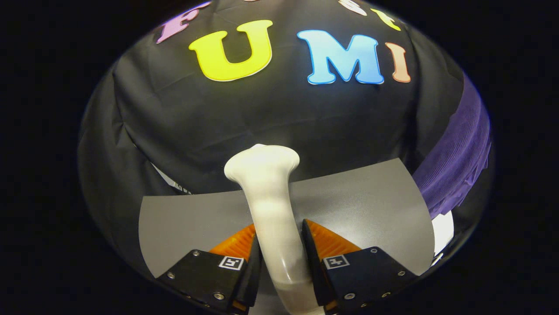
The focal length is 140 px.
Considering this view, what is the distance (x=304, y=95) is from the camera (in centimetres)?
49.9

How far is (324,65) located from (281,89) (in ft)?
0.678

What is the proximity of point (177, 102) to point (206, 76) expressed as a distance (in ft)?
0.494

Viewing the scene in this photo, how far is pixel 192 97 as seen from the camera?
377 millimetres

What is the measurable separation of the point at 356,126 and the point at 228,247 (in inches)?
29.56

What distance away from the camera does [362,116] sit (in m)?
0.598

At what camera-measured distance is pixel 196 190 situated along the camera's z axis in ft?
2.380

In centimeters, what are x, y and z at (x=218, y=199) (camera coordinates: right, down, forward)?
(-10.1, 6.4, 19.8)

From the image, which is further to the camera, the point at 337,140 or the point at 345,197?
the point at 337,140

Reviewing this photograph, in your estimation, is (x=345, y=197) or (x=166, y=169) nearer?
(x=345, y=197)

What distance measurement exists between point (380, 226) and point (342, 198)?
2.87 inches

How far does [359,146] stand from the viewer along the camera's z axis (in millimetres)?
754

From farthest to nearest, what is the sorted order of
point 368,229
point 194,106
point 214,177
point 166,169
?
1. point 214,177
2. point 166,169
3. point 194,106
4. point 368,229

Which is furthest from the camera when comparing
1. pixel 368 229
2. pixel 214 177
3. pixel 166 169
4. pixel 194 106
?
pixel 214 177

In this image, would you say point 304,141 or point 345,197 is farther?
point 304,141

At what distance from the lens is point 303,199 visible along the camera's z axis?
7.31 inches

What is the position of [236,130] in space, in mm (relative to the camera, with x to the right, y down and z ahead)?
(-192, -152, 540)

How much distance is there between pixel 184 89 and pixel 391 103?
93.0cm

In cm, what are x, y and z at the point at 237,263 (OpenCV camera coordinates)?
(-2.8, 6.9, 6.2)

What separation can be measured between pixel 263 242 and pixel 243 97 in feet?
1.666

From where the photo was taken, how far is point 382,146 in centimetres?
77.1

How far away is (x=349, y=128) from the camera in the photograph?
2.138 feet

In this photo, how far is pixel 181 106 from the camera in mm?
380
